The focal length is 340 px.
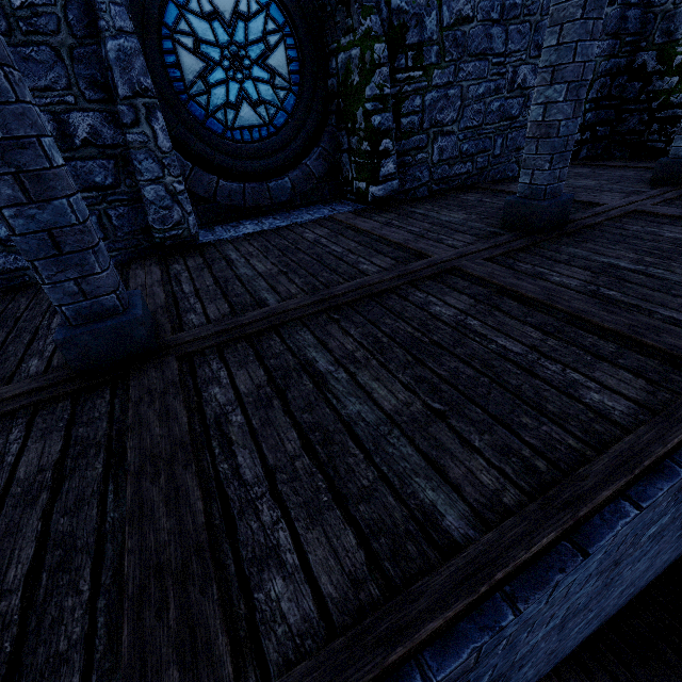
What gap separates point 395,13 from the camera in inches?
189

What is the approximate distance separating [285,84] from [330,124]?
919 mm

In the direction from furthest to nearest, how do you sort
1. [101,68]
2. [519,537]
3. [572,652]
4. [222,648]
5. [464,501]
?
[572,652], [101,68], [464,501], [519,537], [222,648]

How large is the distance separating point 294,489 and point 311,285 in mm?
2244

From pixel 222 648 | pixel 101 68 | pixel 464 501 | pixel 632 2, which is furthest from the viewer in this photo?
pixel 632 2

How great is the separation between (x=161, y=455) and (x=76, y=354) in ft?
3.77

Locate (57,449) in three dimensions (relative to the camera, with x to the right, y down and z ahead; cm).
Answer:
(-159, 60, 190)

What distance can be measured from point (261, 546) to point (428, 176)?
651cm

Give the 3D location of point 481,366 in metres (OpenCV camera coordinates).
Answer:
(0.88, 0.16, 2.15)

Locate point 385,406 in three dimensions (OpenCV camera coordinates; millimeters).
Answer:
(251, 373, 1938)

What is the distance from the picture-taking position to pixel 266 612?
1172 millimetres

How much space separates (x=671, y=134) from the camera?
22.9 ft

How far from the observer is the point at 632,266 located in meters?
3.12

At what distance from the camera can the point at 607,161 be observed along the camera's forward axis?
7.54 meters

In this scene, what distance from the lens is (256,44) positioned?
16.9 ft

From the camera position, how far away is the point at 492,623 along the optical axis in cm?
118

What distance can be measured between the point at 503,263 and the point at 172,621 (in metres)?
3.65

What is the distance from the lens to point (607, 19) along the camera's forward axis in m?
6.51

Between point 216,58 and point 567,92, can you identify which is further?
point 216,58

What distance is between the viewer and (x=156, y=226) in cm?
445

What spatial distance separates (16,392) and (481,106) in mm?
7552

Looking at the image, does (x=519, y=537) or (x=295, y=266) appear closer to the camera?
(x=519, y=537)

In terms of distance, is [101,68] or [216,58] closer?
[101,68]
